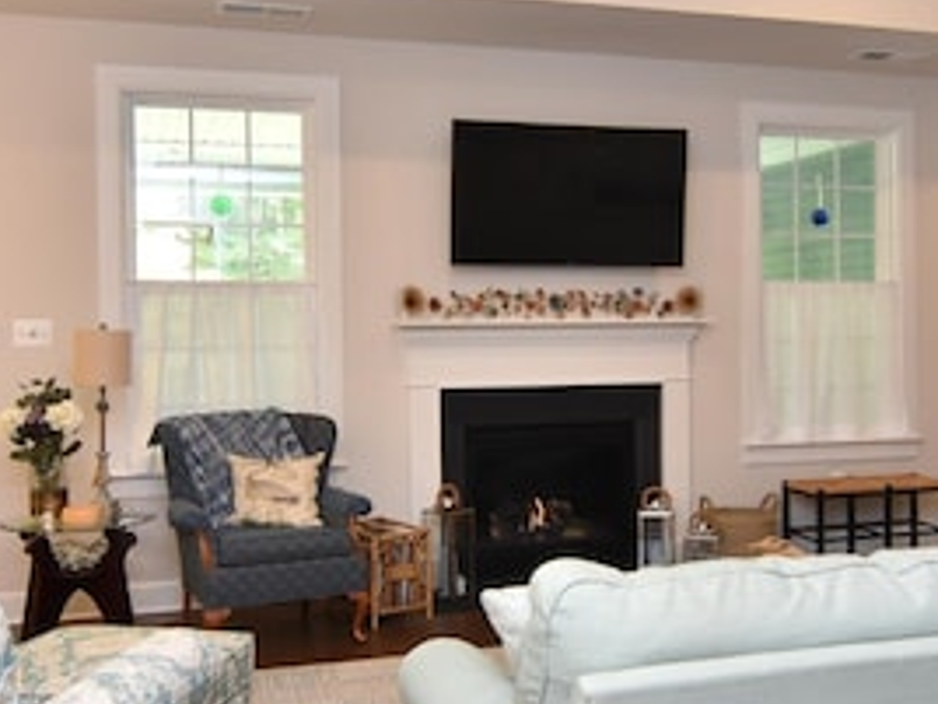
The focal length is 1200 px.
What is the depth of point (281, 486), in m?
4.891
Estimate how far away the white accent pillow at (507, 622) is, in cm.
213.5
